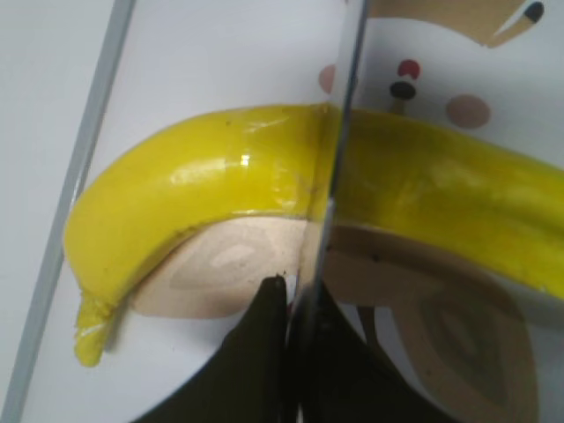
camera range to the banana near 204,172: 10.4 cm
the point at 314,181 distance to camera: 9.9 cm
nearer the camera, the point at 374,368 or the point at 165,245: The point at 374,368
